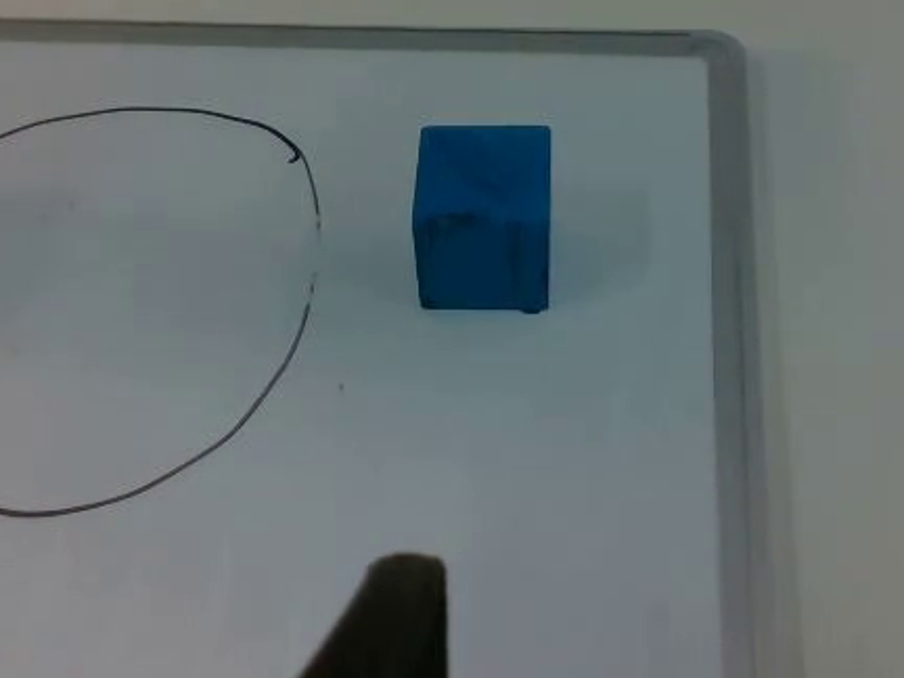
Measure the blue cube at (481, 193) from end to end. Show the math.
Real span ≈ 6.8 cm
Opposite edges: (481, 126), (481, 308)
Span in the image = 308 − 126 = 182 px
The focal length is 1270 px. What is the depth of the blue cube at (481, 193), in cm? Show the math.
Depth = focal length × real span / span in the image = 1270 × 6.8 / 182 = 47.5 cm
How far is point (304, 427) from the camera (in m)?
0.45
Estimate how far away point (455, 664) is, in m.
0.39
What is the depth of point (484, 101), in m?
0.56
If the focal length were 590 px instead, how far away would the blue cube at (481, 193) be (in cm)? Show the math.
Depth = focal length × real span / span in the image = 590 × 6.8 / 182 = 22.0 cm
